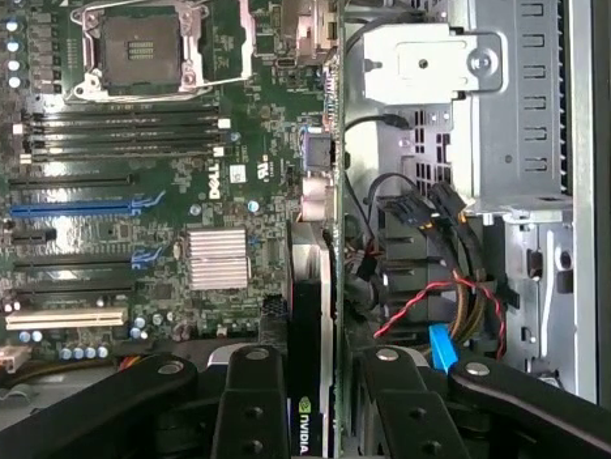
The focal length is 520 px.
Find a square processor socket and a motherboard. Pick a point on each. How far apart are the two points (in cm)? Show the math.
Square processor socket: pixel (141, 47), depth ≈ 38.3 cm
Motherboard: pixel (136, 136), depth ≈ 38.4 cm
Gap across the image ≈ 6.6 cm
Depth gap = 38.4 − 38.3 = 0.1 cm
Straight-line distance = √(gap across the image² + depth gap²) = √(6.6² + 0.1²) = 6.6 cm
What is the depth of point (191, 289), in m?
0.39
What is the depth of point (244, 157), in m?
0.39
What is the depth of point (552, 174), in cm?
31.5
